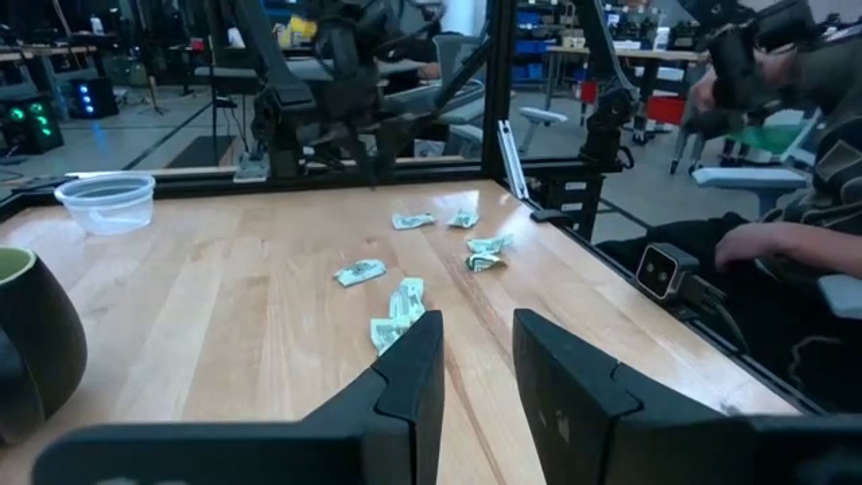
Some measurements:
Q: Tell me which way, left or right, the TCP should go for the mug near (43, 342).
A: left
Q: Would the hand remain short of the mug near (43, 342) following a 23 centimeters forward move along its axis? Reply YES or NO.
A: NO.
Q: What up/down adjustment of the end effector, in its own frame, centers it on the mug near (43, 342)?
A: Down by 8.6 centimeters.
